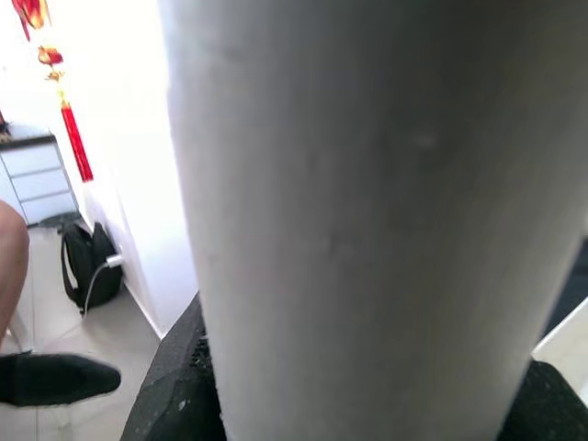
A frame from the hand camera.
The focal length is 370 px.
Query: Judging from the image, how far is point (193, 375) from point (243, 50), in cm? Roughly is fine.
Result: The distance is about 5 cm.
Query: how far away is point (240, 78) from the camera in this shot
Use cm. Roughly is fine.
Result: 5 cm or so.
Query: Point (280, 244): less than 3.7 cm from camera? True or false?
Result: False
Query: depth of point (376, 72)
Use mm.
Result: Close to 41 mm.
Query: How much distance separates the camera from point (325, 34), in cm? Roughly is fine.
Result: Approximately 4 cm.
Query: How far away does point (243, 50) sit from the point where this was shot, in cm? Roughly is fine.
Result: The camera is 4 cm from point (243, 50).
